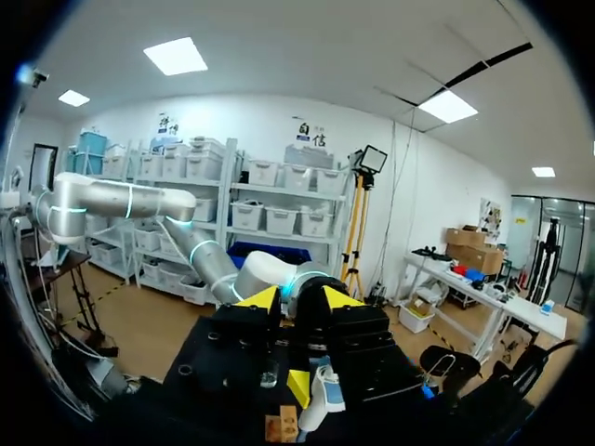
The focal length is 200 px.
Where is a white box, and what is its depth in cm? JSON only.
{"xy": [280, 218], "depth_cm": 172.7}
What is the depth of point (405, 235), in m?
2.581
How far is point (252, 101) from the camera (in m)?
2.162
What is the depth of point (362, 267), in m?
2.525
